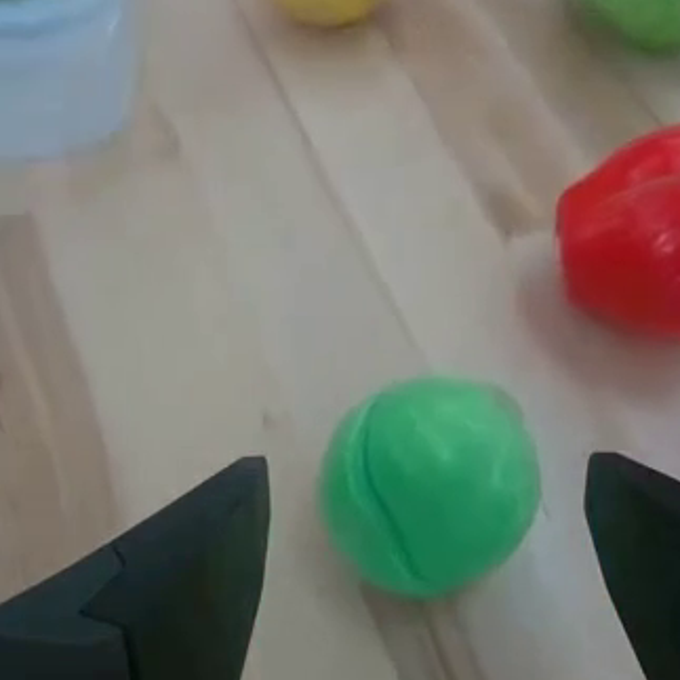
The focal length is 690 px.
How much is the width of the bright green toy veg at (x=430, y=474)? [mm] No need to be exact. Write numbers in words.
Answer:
Fifty-two millimetres
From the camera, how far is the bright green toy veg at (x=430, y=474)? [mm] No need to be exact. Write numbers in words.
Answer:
One hundred fifty millimetres
